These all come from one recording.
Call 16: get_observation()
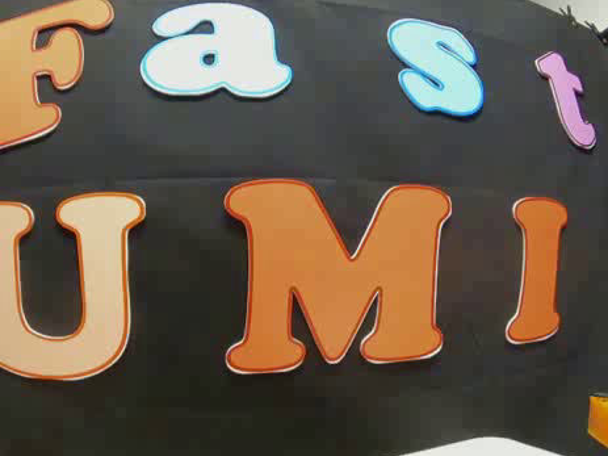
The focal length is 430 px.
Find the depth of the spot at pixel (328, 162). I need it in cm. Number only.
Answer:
59.6
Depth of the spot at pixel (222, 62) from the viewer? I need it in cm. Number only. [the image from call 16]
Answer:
57.9
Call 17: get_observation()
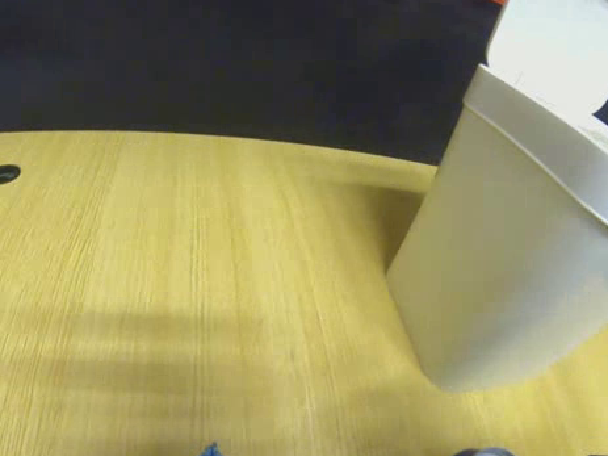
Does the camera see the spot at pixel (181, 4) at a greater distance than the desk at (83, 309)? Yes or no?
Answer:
yes
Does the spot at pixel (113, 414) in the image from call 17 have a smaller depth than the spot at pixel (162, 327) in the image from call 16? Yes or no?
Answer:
yes
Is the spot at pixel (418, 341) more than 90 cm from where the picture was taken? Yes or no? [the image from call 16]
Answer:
no
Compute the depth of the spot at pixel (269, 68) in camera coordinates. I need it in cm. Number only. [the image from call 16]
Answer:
59.5
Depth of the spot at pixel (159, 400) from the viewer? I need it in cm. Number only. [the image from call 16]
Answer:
49.8
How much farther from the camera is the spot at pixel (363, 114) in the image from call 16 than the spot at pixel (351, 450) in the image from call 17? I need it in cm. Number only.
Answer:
36.4
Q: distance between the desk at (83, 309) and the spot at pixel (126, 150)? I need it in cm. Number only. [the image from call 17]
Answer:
28.7
